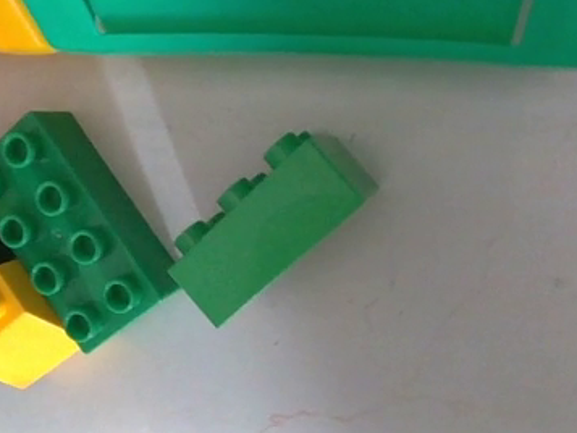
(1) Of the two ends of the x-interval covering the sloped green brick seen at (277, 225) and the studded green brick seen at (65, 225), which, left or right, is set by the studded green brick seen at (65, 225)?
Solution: left
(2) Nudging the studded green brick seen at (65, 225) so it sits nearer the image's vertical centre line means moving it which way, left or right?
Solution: right
